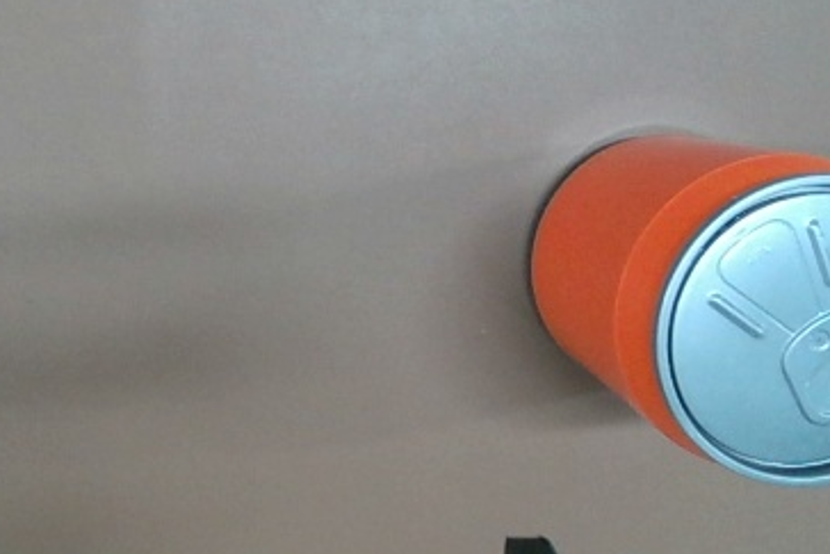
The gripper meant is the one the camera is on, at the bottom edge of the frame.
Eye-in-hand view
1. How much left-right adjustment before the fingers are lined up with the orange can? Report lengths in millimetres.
249 mm to the right
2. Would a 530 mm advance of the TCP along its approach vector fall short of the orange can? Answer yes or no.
no
